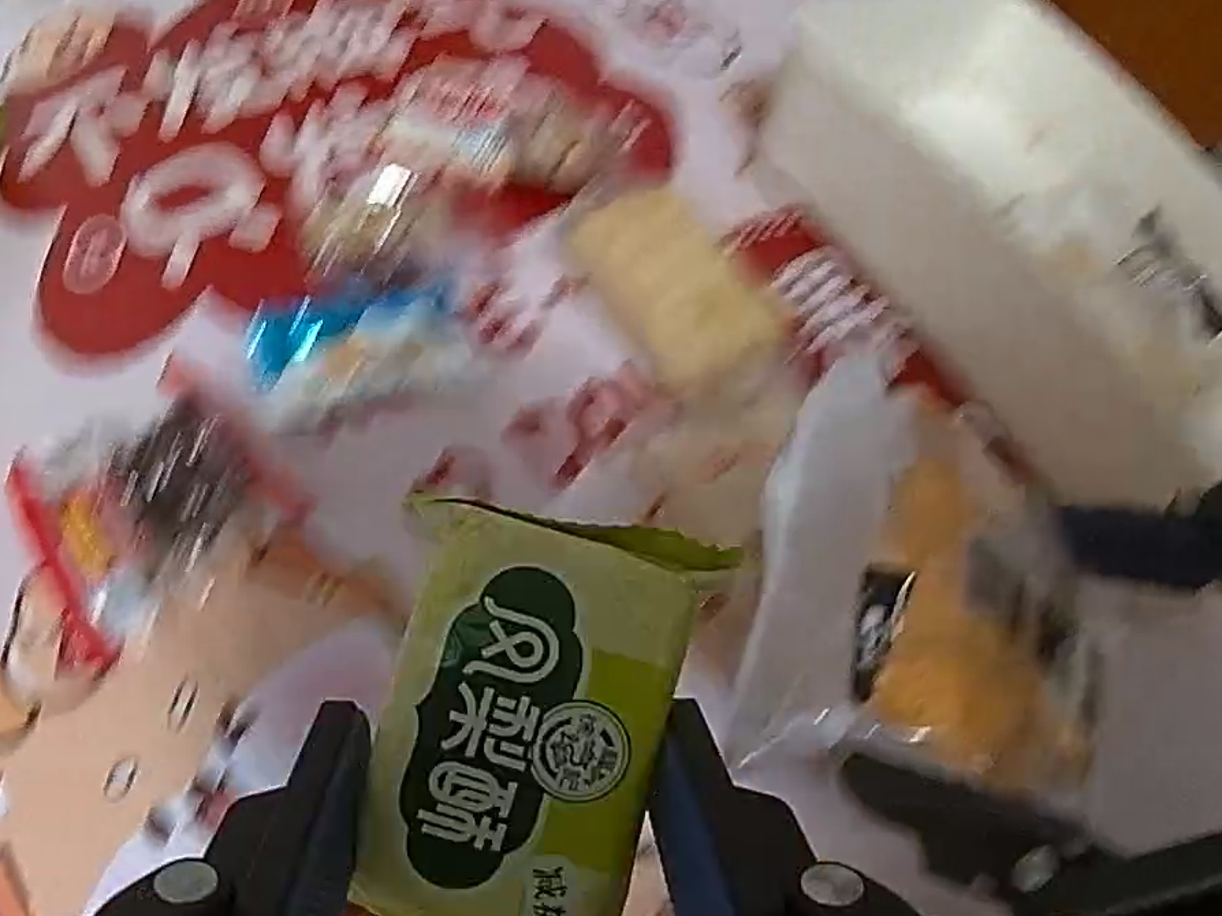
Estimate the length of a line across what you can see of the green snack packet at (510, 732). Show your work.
Real size ≈ 3.7 cm
Edges: (389, 696), (652, 775)
Size in the image = √((652 - 389)² + (775 - 696)²) = 275 px
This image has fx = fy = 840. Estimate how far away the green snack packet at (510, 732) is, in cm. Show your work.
Distance from the camera = focal length · real size / size in the image = 840 · 3.7 / 275 = 11.3 cm
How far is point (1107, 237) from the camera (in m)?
0.325
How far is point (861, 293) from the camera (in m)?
0.360
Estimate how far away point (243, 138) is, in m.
0.363
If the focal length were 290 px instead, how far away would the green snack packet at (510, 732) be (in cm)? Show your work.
Distance from the camera = focal length · real size / size in the image = 290 · 3.7 / 275 = 3.9 cm
